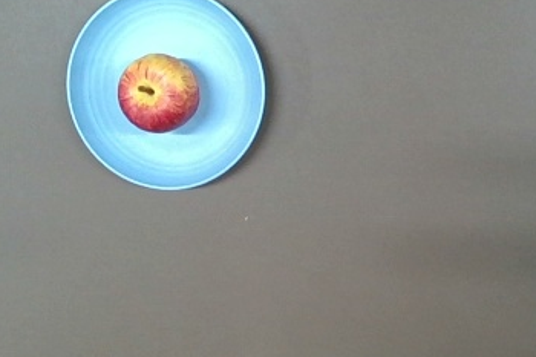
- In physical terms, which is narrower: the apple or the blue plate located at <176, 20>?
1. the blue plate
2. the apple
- 2
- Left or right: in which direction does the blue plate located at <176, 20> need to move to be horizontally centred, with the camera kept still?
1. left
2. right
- 2
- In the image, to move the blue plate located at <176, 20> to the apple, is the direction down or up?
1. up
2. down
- 2
